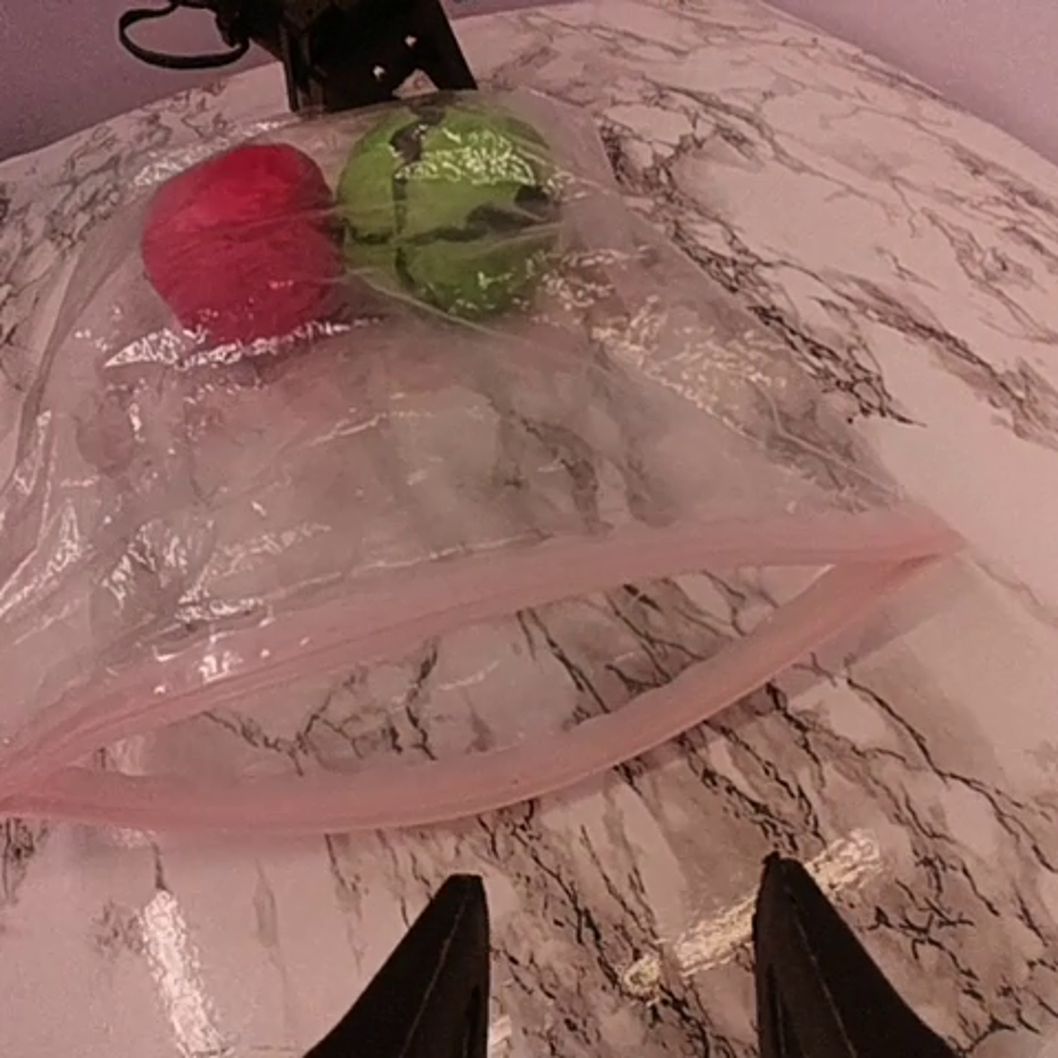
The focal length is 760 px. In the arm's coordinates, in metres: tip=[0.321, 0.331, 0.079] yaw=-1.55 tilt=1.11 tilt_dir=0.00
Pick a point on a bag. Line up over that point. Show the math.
Bag: at (415, 501)
Where the gripper would land: (600, 955)
Gap right in the picture ≈ -0.054 m
Gap up in the picture ≈ 0.124 m
Picture right, in the arm's axes = (cos(yaw), sin(yaw)) = (cos(-1.55), sin(-1.55)) = (0.021, -1.000)
Picture up, in the arm's axes = (-sin(yaw), cos(yaw)) = (1.000, 0.021)
Move = gap right * picture right + gap up * picture up = -0.054 * (0.021, -1.000) + 0.124 * (1.000, 0.021) = (0.123, 0.057) m
Target = tip + move = (0.321, 0.331) + (0.123, 0.057) = (0.444, 0.388) m
Distance to move = sqrt(0.123^2 + 0.057^2) = 0.136 m
Already lined up (within 0.02 m)? 0.136 >= 0.02, so no
